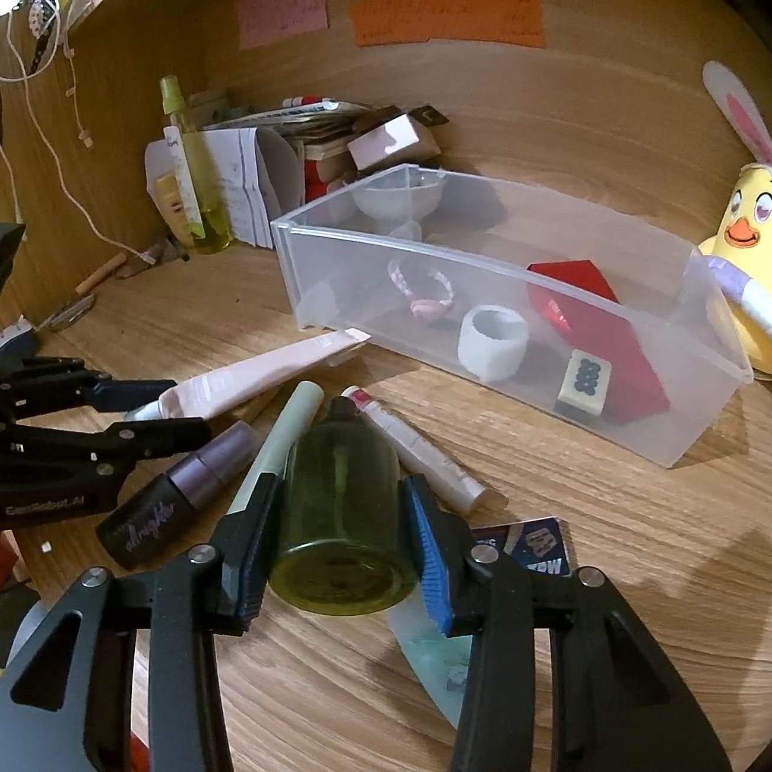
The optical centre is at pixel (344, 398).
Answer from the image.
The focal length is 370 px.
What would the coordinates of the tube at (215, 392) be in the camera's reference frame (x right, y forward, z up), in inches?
(-2.6, 7.5, 0.0)
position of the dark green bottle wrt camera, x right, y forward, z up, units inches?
(0.0, 3.4, -1.6)
